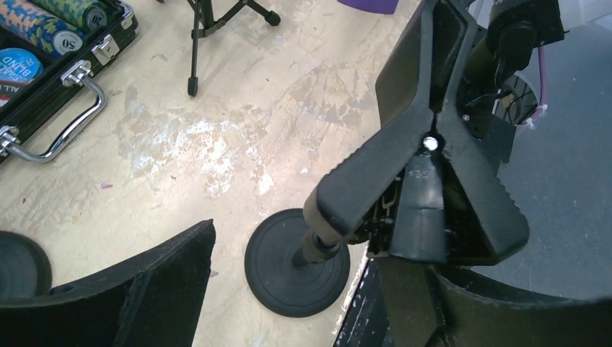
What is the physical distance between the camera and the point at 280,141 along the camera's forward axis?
1.219 feet

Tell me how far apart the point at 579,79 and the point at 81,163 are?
0.704m

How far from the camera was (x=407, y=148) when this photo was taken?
0.078 m

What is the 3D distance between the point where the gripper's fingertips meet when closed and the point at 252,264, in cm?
17.9

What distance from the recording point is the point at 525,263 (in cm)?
36.3

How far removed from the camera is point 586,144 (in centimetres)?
44.3

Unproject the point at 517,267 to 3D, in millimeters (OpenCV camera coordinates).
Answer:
(243, 107, 360)

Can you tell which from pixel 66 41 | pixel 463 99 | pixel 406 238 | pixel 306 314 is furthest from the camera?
pixel 463 99

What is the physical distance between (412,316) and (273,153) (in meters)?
0.290

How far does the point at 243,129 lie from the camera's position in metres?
0.369

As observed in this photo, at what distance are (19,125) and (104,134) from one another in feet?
0.229

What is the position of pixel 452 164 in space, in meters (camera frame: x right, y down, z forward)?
(0.036, -0.003, 0.079)

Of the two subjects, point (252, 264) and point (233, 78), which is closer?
point (252, 264)

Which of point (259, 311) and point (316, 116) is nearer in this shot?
point (259, 311)

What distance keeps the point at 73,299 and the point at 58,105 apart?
14.38 inches

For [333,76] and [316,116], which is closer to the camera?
[316,116]

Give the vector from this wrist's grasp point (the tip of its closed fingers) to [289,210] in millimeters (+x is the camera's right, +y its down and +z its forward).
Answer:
(-15, 13, 191)

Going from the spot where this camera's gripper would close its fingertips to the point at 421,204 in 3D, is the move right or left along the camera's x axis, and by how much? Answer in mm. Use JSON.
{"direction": "right", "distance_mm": 36}

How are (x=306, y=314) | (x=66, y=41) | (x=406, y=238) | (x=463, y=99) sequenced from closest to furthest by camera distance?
(x=406, y=238) < (x=306, y=314) < (x=66, y=41) < (x=463, y=99)

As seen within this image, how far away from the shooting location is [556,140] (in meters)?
0.437

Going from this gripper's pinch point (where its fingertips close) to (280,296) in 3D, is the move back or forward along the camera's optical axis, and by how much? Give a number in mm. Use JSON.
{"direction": "forward", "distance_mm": 152}

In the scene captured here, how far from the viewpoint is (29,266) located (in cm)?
27.2

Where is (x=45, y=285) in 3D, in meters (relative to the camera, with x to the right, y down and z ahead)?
(-0.239, 0.098, 0.275)

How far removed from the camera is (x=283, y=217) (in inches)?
13.11

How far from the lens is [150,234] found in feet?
1.023

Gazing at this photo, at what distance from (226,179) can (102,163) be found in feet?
0.429

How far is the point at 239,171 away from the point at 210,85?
119mm
